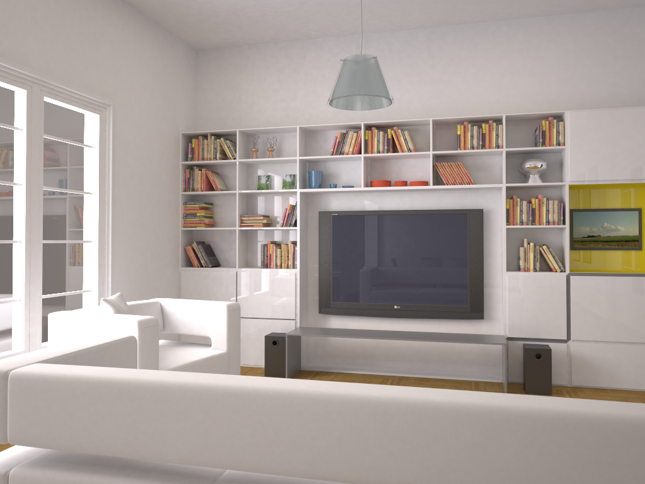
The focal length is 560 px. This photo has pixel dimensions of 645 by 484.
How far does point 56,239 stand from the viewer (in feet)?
14.1

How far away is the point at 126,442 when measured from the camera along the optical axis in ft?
5.94

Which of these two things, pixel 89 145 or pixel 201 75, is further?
pixel 201 75

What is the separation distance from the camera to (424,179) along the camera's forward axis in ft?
18.5

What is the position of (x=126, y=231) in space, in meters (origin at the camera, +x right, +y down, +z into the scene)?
(-1.79, 0.01, 5.11)

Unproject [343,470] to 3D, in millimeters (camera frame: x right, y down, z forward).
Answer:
(61, 699, 1625)

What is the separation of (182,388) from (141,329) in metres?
1.67

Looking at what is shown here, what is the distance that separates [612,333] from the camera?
490 centimetres

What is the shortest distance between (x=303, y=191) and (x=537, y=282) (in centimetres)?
240

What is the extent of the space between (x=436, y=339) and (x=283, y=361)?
1461 millimetres

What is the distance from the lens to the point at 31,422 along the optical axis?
1.91 meters

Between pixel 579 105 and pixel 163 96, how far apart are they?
4117mm

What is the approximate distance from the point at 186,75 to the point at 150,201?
5.28 feet

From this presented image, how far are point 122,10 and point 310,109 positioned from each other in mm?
2071

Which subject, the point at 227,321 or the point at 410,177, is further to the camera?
the point at 410,177

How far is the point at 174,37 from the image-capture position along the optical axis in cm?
595

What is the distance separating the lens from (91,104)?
4641 millimetres

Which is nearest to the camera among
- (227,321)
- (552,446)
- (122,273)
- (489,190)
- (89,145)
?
(552,446)

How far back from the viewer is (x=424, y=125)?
18.5ft

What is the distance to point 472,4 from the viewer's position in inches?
205

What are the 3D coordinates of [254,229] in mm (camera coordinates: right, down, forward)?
(-726, -6, 5991)

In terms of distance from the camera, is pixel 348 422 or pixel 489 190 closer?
pixel 348 422

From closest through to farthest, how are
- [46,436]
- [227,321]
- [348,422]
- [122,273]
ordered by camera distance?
[348,422]
[46,436]
[227,321]
[122,273]
